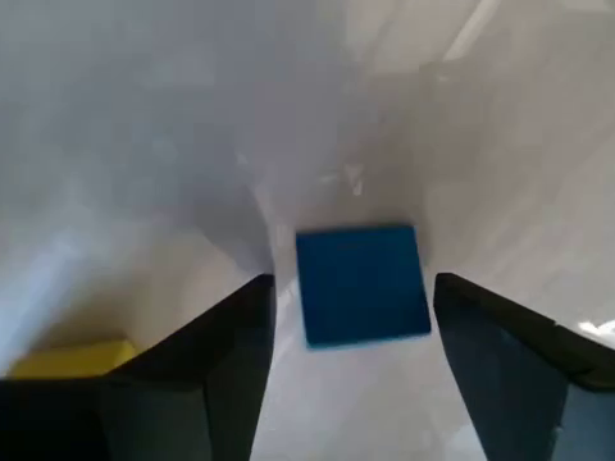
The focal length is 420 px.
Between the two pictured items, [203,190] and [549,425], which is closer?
[549,425]

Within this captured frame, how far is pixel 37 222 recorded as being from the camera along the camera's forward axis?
10.3cm

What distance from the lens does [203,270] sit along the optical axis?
0.374ft

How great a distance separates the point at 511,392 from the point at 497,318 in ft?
0.04

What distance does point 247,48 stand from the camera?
0.09 metres

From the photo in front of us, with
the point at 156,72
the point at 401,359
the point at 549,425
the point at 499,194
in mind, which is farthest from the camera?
the point at 401,359

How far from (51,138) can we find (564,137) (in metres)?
0.12

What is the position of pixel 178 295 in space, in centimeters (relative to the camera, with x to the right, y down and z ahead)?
(-3.6, 1.8, 11.7)

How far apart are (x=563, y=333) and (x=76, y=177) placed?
0.352ft

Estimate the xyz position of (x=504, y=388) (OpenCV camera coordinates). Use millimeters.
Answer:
(36, 29, 74)

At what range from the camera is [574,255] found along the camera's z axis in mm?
122

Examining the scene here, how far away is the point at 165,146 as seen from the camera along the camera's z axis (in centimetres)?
9.7

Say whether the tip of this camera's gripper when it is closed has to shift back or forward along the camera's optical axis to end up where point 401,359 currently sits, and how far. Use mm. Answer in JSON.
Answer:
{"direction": "forward", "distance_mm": 26}

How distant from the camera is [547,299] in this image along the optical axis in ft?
0.42

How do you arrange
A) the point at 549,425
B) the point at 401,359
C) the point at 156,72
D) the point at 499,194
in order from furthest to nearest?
1. the point at 401,359
2. the point at 499,194
3. the point at 156,72
4. the point at 549,425

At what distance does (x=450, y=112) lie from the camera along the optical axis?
99 mm

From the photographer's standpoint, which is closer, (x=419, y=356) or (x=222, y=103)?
(x=222, y=103)

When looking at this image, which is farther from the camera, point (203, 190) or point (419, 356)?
point (419, 356)

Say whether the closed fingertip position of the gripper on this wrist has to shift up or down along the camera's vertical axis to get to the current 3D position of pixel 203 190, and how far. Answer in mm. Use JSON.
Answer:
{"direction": "up", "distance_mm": 29}

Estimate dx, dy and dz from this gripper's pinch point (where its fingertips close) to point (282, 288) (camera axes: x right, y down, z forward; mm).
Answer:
(-19, -2, 10)

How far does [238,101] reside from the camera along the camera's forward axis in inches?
3.71

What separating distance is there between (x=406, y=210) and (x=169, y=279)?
0.220 ft

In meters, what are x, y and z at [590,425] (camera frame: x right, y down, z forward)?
(0.037, 0.026, 0.054)

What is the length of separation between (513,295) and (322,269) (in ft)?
0.21

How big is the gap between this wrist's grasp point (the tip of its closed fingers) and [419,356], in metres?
0.04

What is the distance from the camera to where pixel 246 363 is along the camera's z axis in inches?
3.04
